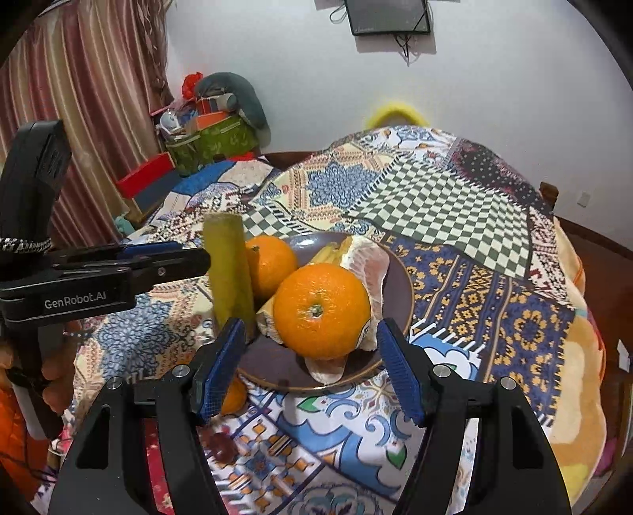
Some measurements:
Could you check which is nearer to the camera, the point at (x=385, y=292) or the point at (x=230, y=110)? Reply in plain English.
Looks like the point at (x=385, y=292).
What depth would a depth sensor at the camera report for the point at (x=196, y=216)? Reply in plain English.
38.7 cm or so.
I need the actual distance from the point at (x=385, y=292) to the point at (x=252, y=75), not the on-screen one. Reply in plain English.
Around 167.2 cm.
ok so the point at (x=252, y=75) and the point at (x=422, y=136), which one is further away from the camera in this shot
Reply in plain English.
I think the point at (x=252, y=75).
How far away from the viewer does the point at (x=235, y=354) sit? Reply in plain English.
It's 9.2 cm away.
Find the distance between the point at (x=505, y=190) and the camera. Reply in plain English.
Roughly 32.0 cm.
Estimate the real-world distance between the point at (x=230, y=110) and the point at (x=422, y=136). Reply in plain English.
~137.3 cm
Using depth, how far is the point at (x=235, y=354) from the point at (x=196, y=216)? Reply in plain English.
They're about 35.9 cm apart.
